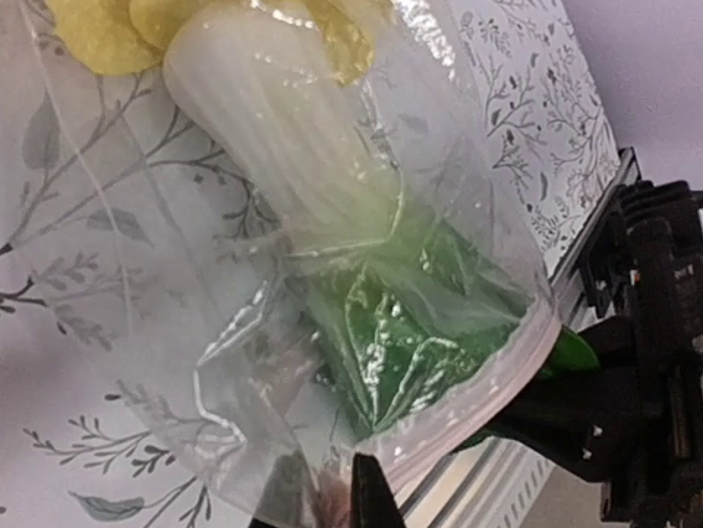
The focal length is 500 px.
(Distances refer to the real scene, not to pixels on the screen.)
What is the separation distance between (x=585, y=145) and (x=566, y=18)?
0.584 feet

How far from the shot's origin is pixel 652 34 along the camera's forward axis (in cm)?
51.0

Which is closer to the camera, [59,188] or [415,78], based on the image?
[59,188]

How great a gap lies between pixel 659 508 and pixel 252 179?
8.38 inches

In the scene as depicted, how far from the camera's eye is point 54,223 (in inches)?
5.96

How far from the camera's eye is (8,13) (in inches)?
5.44

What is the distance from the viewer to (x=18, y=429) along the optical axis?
0.135 meters

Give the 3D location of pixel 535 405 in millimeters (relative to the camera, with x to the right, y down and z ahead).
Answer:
(74, 58, 189)

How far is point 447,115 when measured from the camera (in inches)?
11.99

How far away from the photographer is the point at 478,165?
32.4 cm

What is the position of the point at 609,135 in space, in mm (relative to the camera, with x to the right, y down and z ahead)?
(328, -155, 559)

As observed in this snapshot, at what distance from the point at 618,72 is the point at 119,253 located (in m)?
0.638

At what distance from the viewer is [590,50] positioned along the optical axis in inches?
22.31

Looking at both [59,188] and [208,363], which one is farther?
[208,363]

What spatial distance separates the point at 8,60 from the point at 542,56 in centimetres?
45.5

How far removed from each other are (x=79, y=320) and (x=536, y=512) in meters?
0.356

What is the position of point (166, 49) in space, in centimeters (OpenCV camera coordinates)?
(-6.6, -7.6, 15.9)

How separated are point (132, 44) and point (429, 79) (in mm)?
192

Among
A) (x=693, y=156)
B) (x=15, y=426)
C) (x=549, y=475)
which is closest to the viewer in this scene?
(x=15, y=426)

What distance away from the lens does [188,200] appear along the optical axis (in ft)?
0.614

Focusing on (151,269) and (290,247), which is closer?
(151,269)

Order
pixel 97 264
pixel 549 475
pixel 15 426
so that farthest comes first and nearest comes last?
pixel 549 475
pixel 97 264
pixel 15 426

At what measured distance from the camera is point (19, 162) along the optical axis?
0.470 ft
